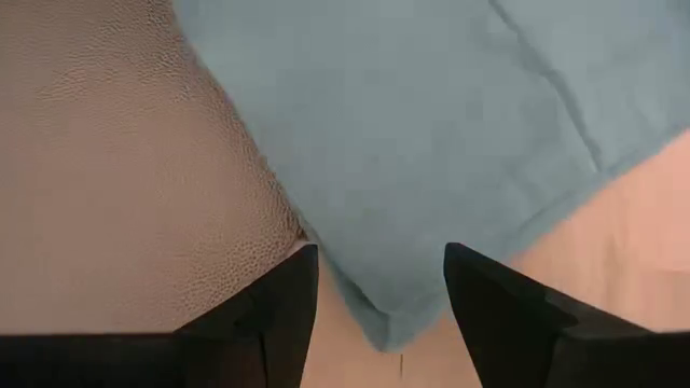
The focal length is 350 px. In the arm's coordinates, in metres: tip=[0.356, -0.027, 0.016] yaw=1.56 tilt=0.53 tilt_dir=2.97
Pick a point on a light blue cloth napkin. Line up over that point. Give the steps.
Light blue cloth napkin: pixel (446, 114)
Going straight down, the gripper lands at: (369, 254)
Gap right in the picture: about 0.032 m
Gap up in the picture: about 0.055 m
Picture right, in the arm's axes = (cos(yaw), sin(yaw)) = (cos(1.56), sin(1.56)) = (0.011, 1.000)
Picture up, in the arm's axes = (-sin(yaw), cos(yaw)) = (-1.000, 0.011)
Move = gap right * picture right + gap up * picture up = 0.032 * (0.011, 1.000) + 0.055 * (-1.000, 0.011) = (-0.055, 0.033) m
New position = tip + move = (0.356, -0.027) + (-0.055, 0.033) = (0.301, 0.006) m
Length of the move = sqrt((-0.055)^2 + 0.033^2) = 0.064 m
Lined up already (within 0.02 m)? 0.064 >= 0.02, so no
